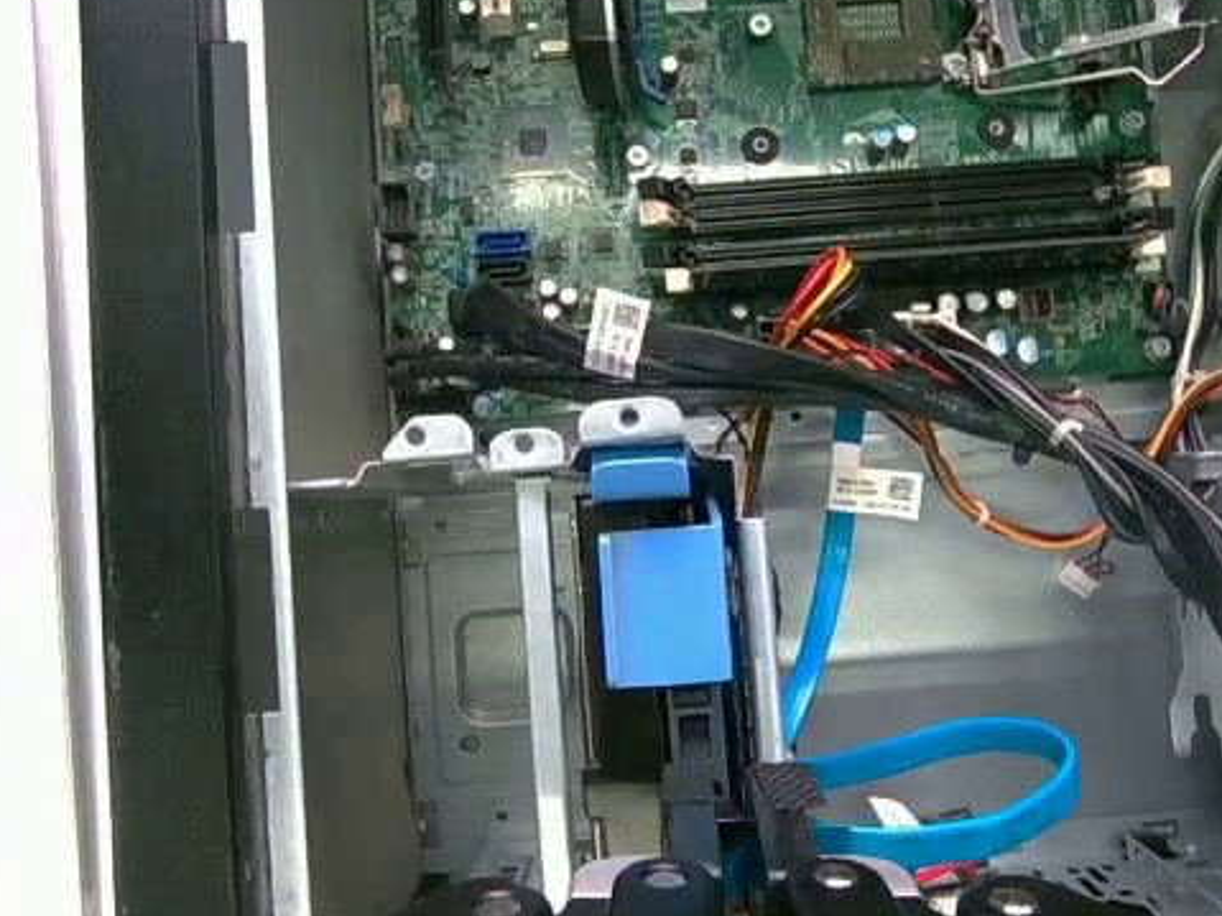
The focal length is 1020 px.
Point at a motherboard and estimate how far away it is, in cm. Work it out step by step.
Position in the image: (700, 42)
Edge pixels: (376, 88), (1146, 88)
Apparent span = 1146 - 376 = 770 px
Physical span ≈ 24.1 cm
Depth = focal length × physical span / apparent span = 1020 × 24.1 / 770 = 31.9 cm
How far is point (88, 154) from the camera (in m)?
0.157
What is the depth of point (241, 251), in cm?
16.2
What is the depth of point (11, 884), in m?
0.320
